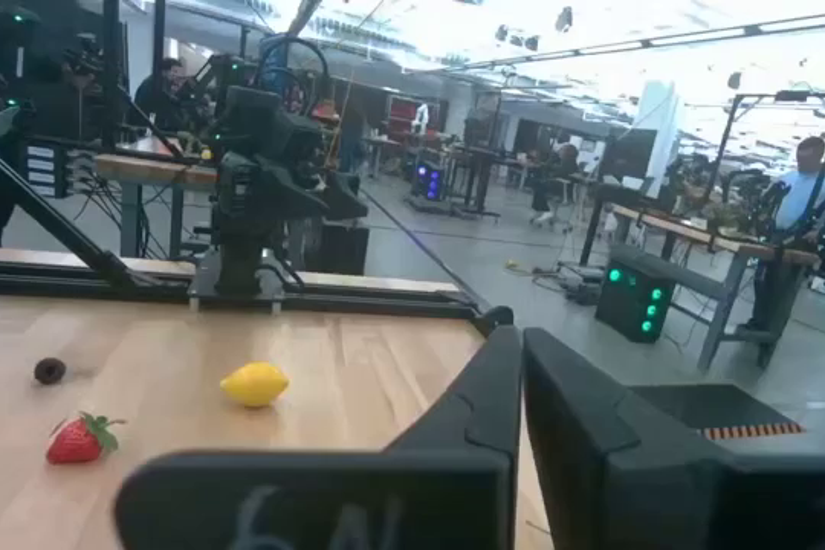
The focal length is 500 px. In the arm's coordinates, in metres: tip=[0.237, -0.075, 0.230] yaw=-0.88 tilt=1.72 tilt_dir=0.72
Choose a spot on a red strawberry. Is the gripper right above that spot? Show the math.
Red strawberry: pixel (83, 440)
Going straight down, the gripper lands: below the picture
Error right in the picture ≈ -0.264 m
Error up in the picture ≈ 0.236 m
Picture right, in the arm's axes = (cos(yaw), sin(yaw)) = (cos(-0.88), sin(-0.88)) = (0.637, -0.771)
Picture up, in the arm's axes = (-sin(yaw), cos(yaw)) = (0.771, 0.637)
Move = error right × picture right + error up × picture up = -0.264 × (0.637, -0.771) + 0.236 × (0.771, 0.637) = (0.014, 0.354) m
New position = tip + move = (0.237, -0.075) + (0.014, 0.354) = (0.251, 0.279) m
Length of the move = √(0.014² + 0.354²) = 0.354 m
Lined up (within 0.02 m)? 0.354 ≥ 0.02, so no
